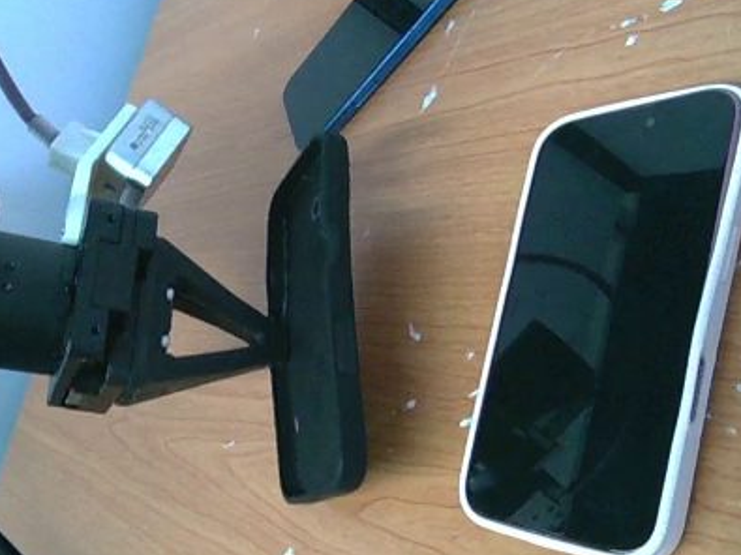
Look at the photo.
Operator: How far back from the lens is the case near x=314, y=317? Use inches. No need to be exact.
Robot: 12
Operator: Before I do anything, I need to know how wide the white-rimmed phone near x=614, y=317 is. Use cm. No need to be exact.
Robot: 7
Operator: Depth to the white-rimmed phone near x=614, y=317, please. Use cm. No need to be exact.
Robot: 23
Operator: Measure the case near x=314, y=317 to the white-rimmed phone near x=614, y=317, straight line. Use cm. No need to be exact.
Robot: 12
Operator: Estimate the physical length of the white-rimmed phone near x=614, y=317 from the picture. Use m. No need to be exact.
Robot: 0.15
